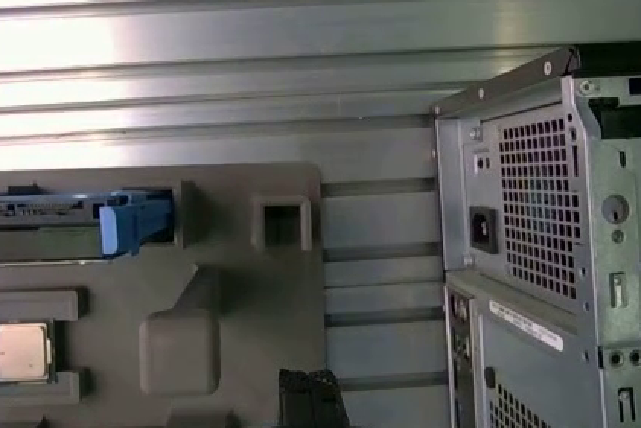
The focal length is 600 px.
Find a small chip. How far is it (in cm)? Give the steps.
Location: (20, 343)
Endpoints: (21, 323), (21, 381)
Size in the image = 381 − 323 = 58 px
Physical size ≈ 3.3 cm
Depth = focal length × physical size ÷ size in the image = 600 × 3.3 ÷ 58 = 34.1 cm
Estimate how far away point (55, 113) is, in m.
0.367
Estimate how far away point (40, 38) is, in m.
0.368
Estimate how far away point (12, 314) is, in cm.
34.6
